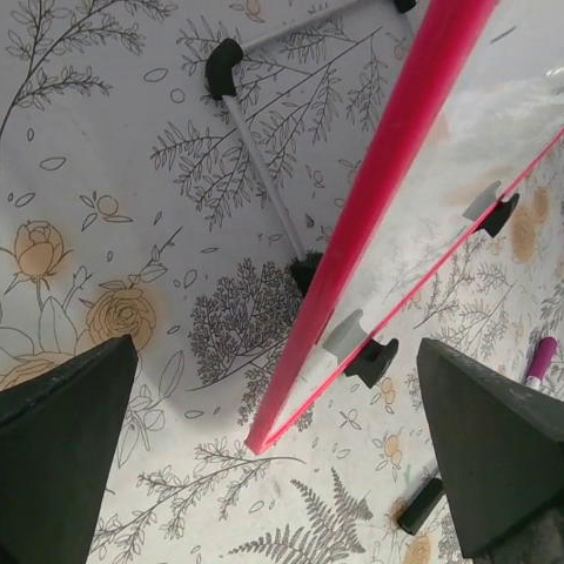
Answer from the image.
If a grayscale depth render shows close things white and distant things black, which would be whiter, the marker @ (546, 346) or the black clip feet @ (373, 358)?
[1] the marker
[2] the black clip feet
2
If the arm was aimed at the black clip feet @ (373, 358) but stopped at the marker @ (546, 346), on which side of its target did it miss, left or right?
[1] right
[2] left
1
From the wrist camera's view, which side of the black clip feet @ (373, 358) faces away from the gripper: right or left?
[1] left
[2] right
2
